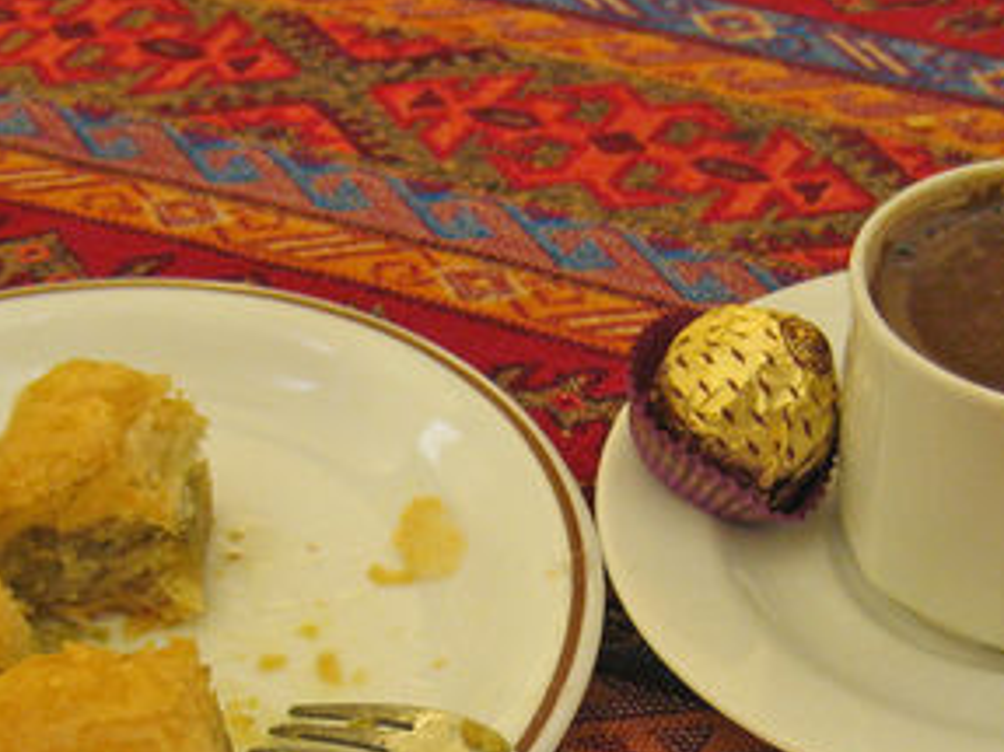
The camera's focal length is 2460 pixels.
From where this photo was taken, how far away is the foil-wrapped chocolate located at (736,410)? Approx. 38.0 centimeters.
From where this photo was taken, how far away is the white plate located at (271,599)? Approx. 40.8 centimeters.
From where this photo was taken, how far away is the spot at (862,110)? Approx. 51.6 centimeters.
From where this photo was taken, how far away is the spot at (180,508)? Approx. 40.1 centimeters.
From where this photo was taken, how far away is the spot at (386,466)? Approx. 42.4 centimeters.
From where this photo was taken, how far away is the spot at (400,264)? Approx. 48.4 centimeters.
